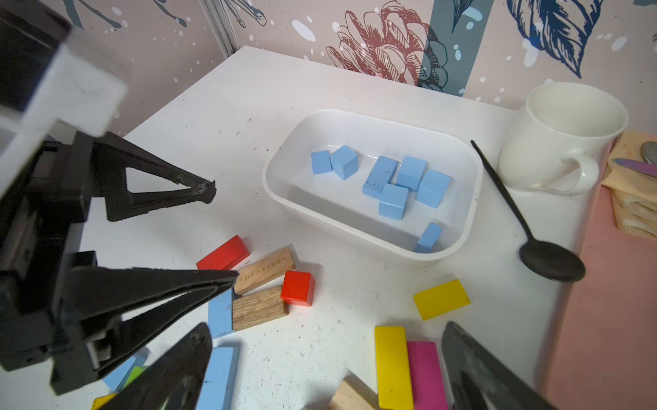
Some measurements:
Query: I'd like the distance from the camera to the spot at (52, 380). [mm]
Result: Depth: 103 mm.
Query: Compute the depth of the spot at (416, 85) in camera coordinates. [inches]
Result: Looks like 18.6 in.
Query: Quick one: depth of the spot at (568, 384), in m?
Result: 0.201 m from the camera.
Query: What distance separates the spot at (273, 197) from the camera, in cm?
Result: Roughly 27.1 cm.
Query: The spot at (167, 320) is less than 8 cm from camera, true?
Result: no
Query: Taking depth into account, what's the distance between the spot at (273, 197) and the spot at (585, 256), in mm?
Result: I get 350 mm.
